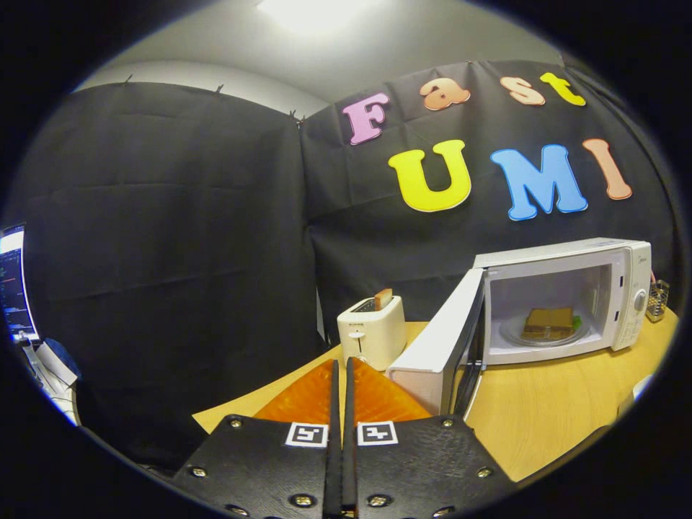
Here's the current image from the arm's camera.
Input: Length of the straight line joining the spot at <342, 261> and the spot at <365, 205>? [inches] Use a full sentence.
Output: Measured in 3D, the distance from the spot at <342, 261> to the spot at <365, 205> is 11.7 in.
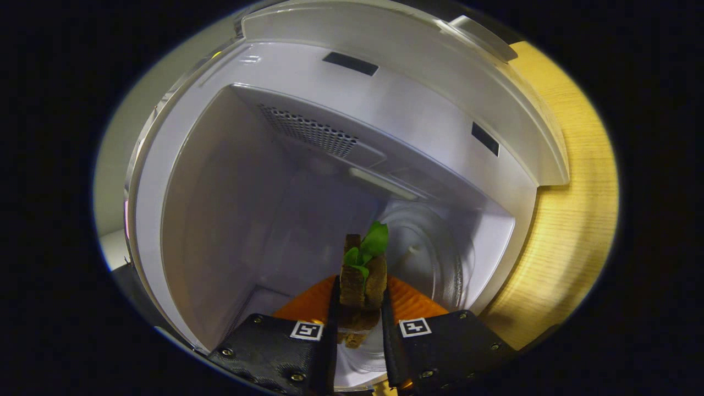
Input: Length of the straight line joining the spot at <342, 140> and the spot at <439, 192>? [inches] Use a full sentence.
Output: Measured in 3D, the distance from the spot at <342, 140> to the spot at <439, 192> is 2.7 in.
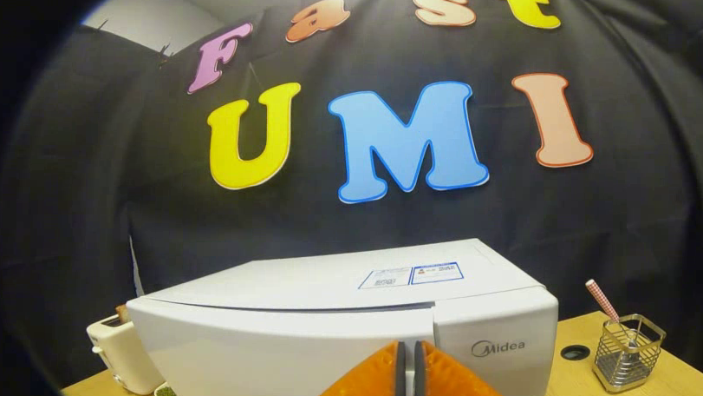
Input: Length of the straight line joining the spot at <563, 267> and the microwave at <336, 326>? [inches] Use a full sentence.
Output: Measured in 3D, the distance from the spot at <563, 267> to the microwave at <336, 326> is 22.3 in.
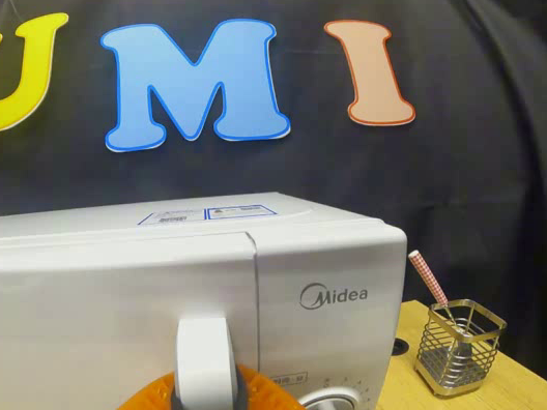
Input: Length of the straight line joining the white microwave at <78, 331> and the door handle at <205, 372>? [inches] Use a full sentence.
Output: Measured in 3D, the distance from the white microwave at <78, 331> to the door handle at <205, 372> is 2.4 in.
